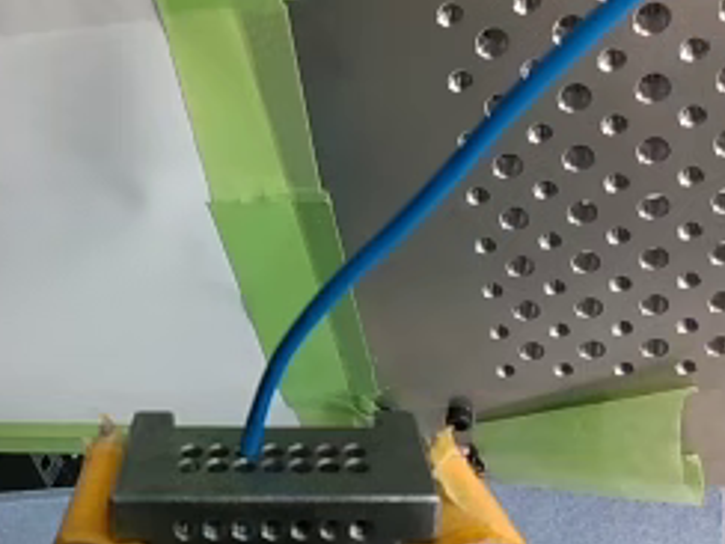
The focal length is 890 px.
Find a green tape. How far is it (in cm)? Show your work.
Pixel: (601, 447)
Opposite edges: (493, 475), (678, 448)
Apparent span = √((678 - 493)² + (475 - 448)²) = 187 px
Actual span ≈ 7.3 cm
Distance = focal length × actual span / apparent span = 890 × 7.3 / 187 = 34.7 cm
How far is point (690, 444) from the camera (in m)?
0.343
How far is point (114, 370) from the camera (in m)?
0.402
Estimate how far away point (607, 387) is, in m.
0.332
